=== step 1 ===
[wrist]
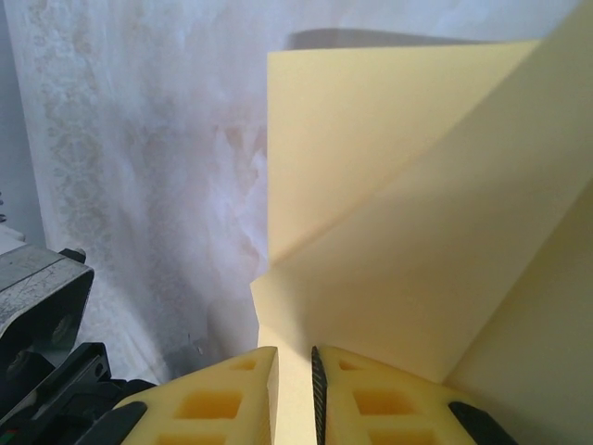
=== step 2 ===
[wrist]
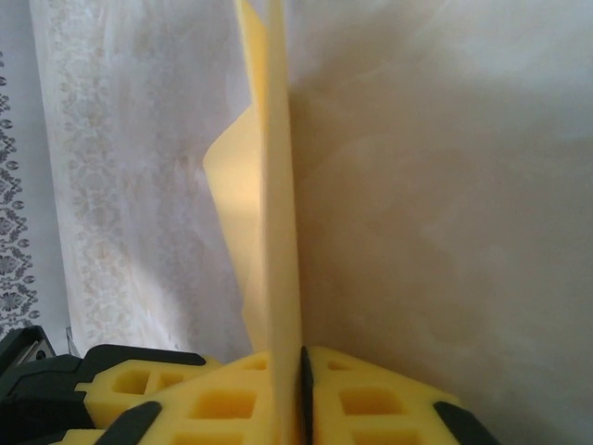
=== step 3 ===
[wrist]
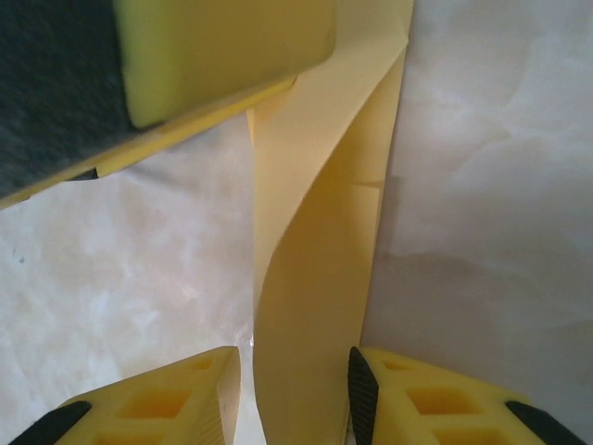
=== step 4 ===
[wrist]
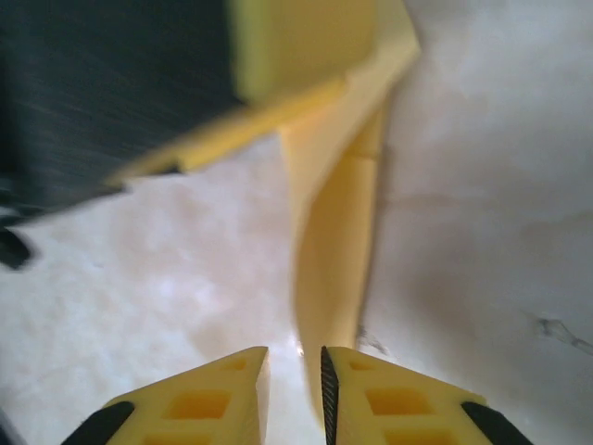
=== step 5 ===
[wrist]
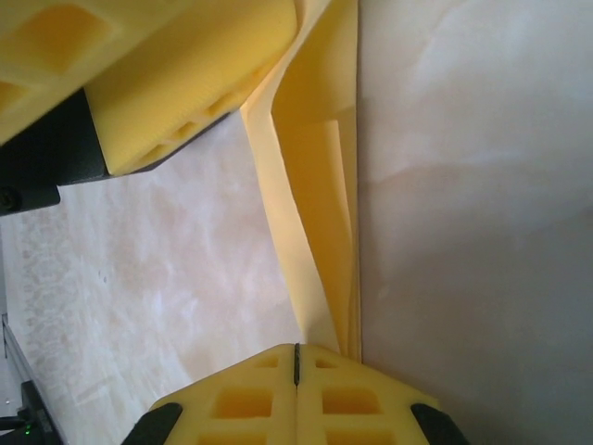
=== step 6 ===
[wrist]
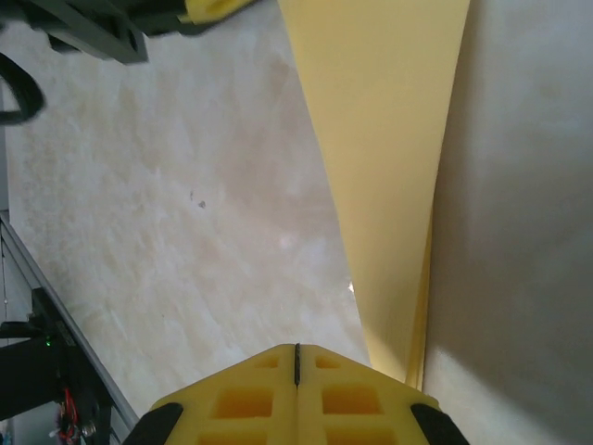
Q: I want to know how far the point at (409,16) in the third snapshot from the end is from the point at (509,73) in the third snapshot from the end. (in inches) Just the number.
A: 1.4
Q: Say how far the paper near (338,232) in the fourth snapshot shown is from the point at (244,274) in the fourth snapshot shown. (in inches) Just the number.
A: 2.0
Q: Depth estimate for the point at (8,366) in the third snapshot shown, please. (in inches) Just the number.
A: 7.4
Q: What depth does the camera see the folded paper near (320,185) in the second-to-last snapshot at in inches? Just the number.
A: 3.3
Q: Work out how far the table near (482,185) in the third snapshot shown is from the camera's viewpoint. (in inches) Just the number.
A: 3.2
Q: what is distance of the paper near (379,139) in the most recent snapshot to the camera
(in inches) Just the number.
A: 4.2
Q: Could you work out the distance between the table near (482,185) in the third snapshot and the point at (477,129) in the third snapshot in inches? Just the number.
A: 0.5
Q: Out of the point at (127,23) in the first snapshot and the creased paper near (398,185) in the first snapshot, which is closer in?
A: creased paper near (398,185) in the first snapshot
